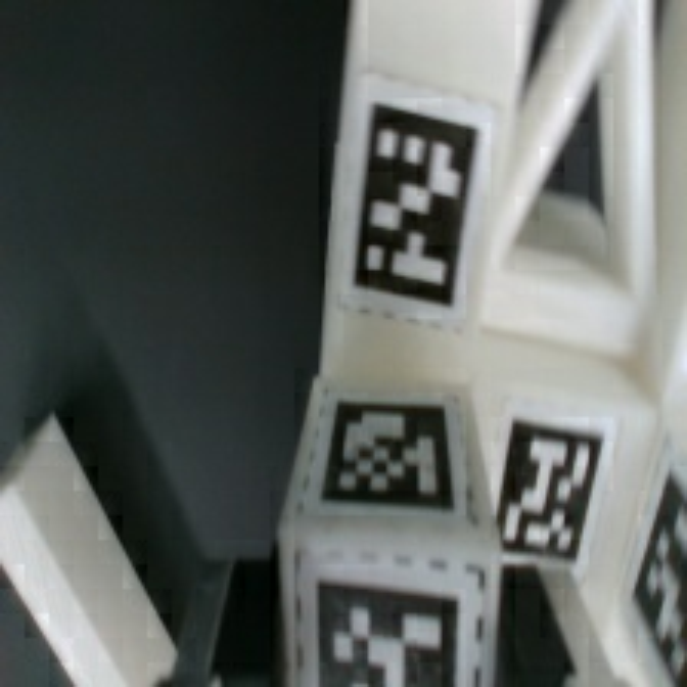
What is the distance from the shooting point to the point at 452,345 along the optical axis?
0.426 feet

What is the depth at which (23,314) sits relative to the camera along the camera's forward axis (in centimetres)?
20.1

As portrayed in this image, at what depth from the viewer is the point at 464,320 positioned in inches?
5.08

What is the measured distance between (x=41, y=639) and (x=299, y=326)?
0.158 metres

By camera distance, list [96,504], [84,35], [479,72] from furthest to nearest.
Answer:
[96,504] > [84,35] > [479,72]

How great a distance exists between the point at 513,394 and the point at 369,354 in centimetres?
3.9

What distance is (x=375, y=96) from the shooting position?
116 mm

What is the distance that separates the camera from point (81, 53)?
0.176 metres

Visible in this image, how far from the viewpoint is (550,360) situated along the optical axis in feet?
0.440

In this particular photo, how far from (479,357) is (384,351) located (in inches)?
1.02

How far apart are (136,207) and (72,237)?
28 mm

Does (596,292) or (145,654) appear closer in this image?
(596,292)

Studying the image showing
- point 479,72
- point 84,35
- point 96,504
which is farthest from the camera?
point 96,504

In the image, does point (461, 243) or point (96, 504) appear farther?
point (96, 504)

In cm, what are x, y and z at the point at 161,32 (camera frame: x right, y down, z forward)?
(-6.7, -6.2, 17.5)

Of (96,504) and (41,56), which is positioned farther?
(96,504)

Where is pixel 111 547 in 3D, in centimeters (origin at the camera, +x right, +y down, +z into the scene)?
(-10.8, 5.4, 22.2)

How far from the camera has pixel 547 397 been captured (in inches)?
5.12

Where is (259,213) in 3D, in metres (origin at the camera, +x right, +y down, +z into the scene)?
(-0.035, -0.028, 0.192)

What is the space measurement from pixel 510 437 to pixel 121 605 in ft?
0.586

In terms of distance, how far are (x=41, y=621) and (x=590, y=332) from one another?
0.220 m

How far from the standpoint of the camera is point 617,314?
135 millimetres

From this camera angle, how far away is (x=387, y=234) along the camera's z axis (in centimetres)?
12.3
